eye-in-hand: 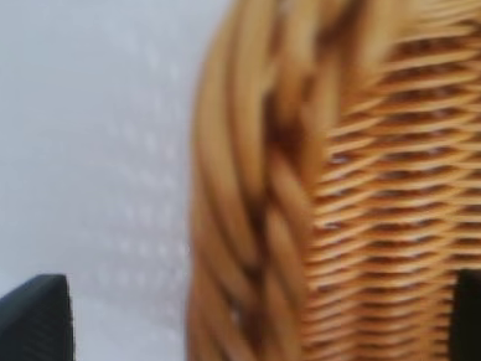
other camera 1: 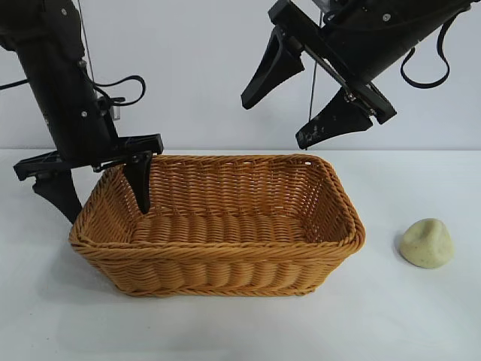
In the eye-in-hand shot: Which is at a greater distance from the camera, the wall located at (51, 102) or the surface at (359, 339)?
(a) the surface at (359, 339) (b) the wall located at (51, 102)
a
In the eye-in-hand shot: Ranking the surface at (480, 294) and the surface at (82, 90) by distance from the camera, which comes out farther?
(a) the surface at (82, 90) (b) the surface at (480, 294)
a
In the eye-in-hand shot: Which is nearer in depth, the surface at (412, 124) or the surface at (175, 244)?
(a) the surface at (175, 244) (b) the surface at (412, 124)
b
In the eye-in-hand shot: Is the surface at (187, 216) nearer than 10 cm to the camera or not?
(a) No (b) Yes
a
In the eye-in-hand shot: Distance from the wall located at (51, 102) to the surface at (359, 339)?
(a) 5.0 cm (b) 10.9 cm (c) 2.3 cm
b
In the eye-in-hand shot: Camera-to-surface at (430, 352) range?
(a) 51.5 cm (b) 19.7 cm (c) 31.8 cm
b
